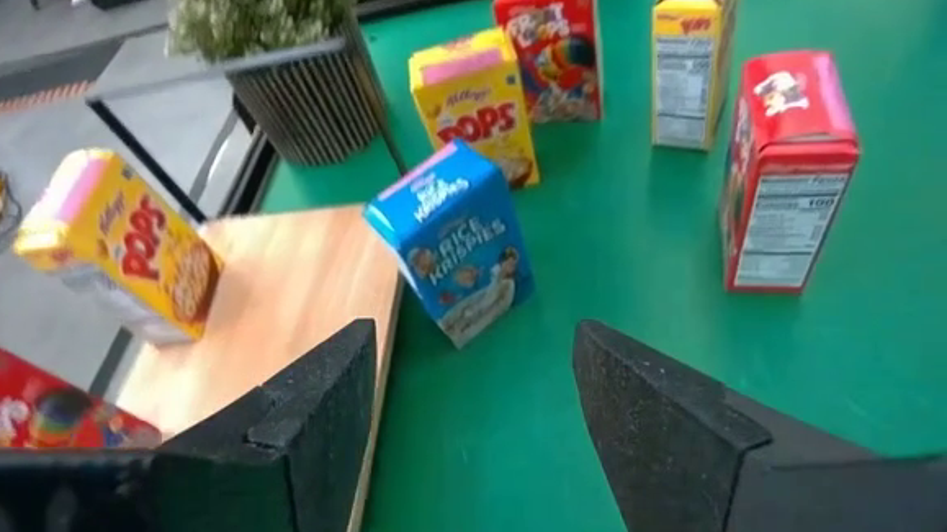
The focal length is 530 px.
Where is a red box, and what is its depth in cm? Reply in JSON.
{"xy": [792, 159], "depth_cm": 24.4}
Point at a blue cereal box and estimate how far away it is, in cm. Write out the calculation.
Position in the image: (444, 218)
Edges: (405, 278), (513, 206)
Span in pixels = √((513 - 405)² + (278 - 206)²) = 130 px
Real span ≈ 7.6 cm
Distance from the camera = focal length · real span / span in pixels = 530 · 7.6 / 130 = 31.0 cm
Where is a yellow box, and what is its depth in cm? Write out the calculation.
Position in the image: (102, 236)
Edges: (45, 191), (211, 299)
Span in pixels = √((211 - 45)² + (299 - 191)²) = 198 px
Real span ≈ 12.7 cm
Distance from the camera = focal length · real span / span in pixels = 530 · 12.7 / 198 = 34.0 cm
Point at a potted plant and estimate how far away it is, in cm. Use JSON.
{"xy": [262, 12], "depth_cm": 40.8}
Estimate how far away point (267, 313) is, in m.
0.38
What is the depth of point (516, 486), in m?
0.30
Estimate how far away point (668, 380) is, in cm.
7.7
